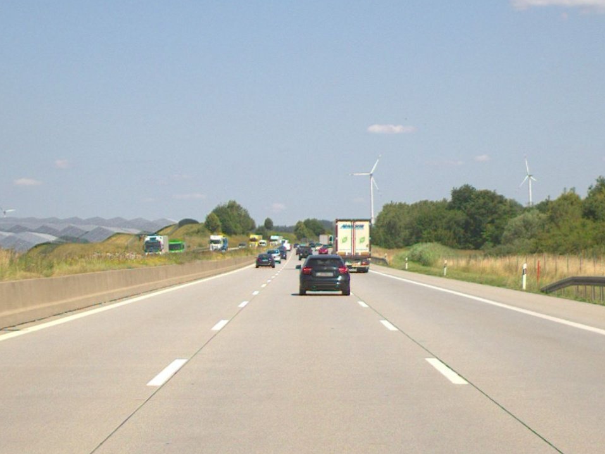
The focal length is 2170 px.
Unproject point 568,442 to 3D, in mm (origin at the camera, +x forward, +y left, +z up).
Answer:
(17042, -2096, -1685)

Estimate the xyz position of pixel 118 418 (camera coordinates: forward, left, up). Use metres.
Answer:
(18.96, 1.62, -1.66)

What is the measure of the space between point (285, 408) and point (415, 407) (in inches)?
55.8

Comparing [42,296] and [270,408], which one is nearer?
[270,408]

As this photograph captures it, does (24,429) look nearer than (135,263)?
Yes

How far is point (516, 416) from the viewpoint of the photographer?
19.4 meters

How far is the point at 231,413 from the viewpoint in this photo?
19787 millimetres

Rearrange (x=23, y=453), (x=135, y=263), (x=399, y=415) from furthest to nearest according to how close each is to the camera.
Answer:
(x=135, y=263) > (x=399, y=415) > (x=23, y=453)

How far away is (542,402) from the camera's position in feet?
70.0

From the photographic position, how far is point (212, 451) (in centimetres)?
1609

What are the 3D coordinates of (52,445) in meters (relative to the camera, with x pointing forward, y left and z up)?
(16.57, 1.91, -1.65)

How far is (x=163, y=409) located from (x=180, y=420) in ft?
3.10

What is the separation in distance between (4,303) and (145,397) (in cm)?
1983

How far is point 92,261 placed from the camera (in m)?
59.8

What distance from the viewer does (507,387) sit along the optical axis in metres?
23.6

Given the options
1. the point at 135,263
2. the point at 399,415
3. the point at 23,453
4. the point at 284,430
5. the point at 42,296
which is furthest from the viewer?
the point at 135,263

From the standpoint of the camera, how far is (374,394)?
879 inches

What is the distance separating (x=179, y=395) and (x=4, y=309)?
1925cm

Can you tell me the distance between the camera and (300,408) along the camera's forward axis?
20.2 m

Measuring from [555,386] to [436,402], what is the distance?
120 inches

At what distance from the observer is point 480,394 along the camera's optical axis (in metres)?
22.4

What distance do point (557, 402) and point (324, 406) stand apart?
2419 millimetres

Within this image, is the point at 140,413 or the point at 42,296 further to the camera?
the point at 42,296
